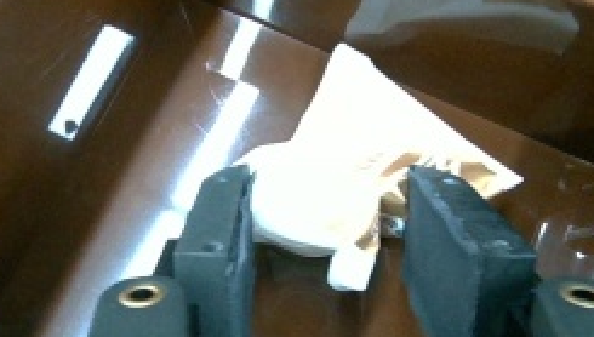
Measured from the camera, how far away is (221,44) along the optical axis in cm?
13.1

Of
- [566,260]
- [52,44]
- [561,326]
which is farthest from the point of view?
[566,260]

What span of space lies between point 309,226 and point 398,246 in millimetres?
23

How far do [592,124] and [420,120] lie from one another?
37 mm

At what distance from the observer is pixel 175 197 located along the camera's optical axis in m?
0.122

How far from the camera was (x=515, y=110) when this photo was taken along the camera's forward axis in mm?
118

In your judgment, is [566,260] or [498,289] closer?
[498,289]

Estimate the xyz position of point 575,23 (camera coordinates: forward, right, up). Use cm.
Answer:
(8.7, 4.6, 2.4)

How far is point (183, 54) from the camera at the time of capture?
0.429ft

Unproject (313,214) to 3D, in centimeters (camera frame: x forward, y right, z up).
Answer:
(9.6, 0.3, -0.8)

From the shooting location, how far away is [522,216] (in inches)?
4.79

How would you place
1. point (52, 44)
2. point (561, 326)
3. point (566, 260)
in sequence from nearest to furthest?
point (561, 326) → point (52, 44) → point (566, 260)

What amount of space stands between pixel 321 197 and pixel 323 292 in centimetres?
3.0

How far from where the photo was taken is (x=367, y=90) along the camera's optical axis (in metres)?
0.108

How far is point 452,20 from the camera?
101 millimetres

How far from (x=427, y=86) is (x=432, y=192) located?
3.8 centimetres

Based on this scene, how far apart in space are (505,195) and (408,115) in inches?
1.39

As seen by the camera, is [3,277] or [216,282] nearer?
[216,282]

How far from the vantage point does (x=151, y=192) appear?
123mm

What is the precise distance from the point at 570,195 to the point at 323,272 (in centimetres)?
6.0

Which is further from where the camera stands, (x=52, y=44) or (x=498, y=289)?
(x=52, y=44)

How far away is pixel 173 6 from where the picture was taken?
133 mm

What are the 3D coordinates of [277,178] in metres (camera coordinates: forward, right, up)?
(0.099, -0.004, -0.002)
